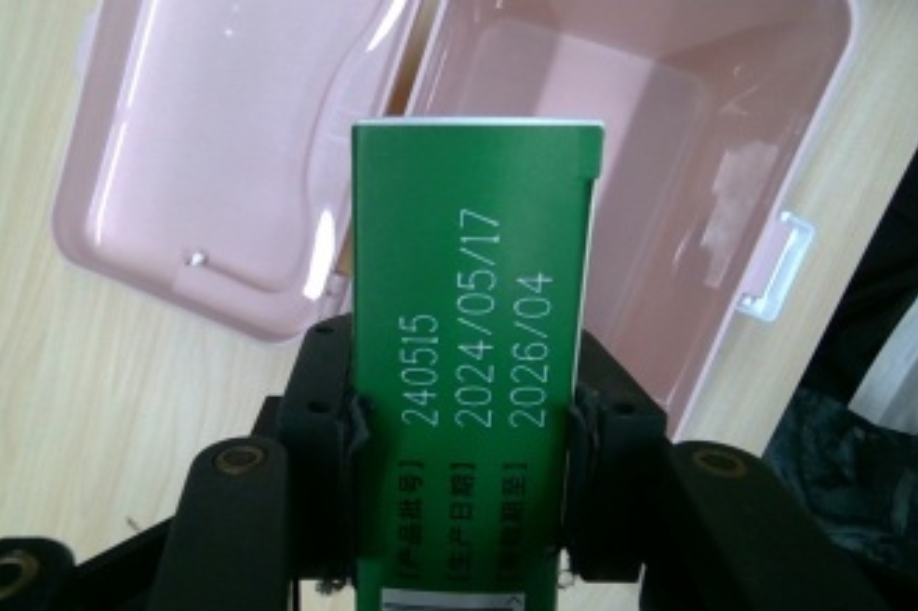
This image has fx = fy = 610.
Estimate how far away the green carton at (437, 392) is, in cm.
8.4
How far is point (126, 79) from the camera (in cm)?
31.8
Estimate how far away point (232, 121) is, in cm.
30.9
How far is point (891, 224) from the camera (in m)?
0.409
